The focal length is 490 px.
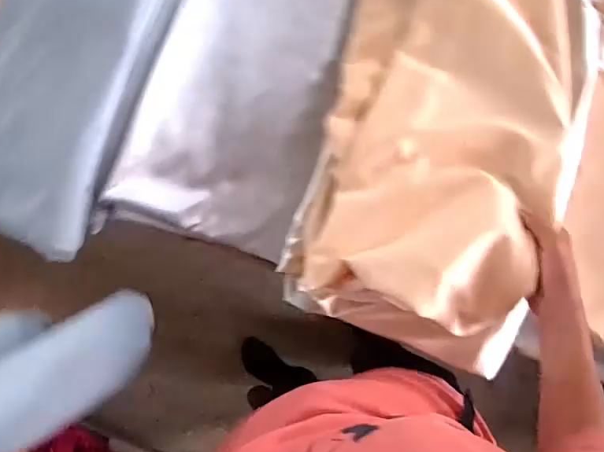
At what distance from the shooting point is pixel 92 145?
0.566 meters

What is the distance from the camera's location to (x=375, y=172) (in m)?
0.520

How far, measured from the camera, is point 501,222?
465 mm

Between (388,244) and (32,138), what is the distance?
0.462 m

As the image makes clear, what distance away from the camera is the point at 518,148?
485mm

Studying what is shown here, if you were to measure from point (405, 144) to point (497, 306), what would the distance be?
0.198m

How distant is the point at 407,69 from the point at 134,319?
468 millimetres

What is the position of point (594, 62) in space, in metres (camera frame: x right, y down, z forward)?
(0.406, -0.218, 0.545)

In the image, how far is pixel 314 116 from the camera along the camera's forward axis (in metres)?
0.609

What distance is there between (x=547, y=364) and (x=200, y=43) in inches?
22.32

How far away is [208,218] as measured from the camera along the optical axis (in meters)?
0.611

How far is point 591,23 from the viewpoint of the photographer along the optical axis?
55.0 centimetres

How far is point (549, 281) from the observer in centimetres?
44.7

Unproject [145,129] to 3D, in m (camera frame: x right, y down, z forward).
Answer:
(-0.196, -0.124, 0.587)

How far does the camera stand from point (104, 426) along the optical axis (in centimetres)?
115.7

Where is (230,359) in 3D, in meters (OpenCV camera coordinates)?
(-0.192, 0.369, 1.301)
